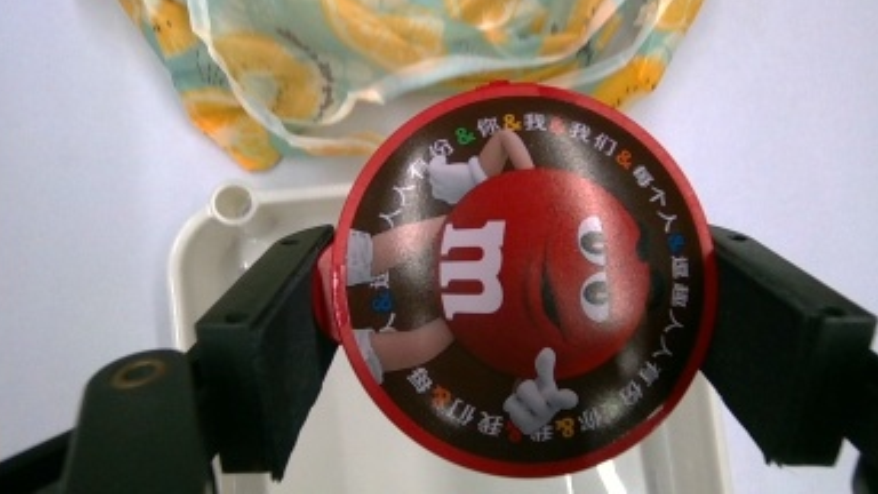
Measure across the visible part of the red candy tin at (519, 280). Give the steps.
Actual size ≈ 6.3 cm
Endpoints: (332, 280), (714, 280)
Size in pixels = 714 - 332 = 382 px
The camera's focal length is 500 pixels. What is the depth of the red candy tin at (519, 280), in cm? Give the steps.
Depth = focal length · actual size / size in pixels = 500 · 6.3 / 382 = 8.2 cm
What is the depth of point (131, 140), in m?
0.210
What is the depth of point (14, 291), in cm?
19.6
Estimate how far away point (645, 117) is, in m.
0.260
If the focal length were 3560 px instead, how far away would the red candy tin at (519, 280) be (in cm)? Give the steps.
Depth = focal length · actual size / size in pixels = 3560 · 6.3 / 382 = 58.7 cm
